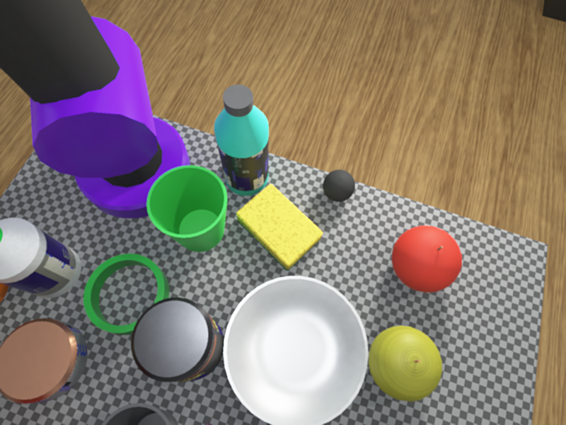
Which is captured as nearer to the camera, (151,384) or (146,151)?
(146,151)

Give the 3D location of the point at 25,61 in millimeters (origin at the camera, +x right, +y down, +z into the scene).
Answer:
(-193, -113, 292)

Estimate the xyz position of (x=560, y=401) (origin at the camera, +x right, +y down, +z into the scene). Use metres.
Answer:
(0.776, 0.529, 1.087)

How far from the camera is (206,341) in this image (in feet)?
1.15

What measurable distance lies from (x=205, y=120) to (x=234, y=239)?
3.281 ft

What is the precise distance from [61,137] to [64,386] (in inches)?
10.17

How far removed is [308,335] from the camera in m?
0.46

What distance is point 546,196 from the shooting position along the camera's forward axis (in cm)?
133.8

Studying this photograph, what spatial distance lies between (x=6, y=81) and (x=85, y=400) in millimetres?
1477

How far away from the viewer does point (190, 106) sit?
4.695 feet

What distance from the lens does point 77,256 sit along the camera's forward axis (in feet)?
1.59

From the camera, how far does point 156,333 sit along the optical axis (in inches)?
13.87

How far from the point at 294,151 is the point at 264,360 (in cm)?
100.5

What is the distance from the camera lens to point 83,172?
406 mm

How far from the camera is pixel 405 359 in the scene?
0.39 m

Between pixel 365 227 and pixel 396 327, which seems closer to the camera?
pixel 396 327
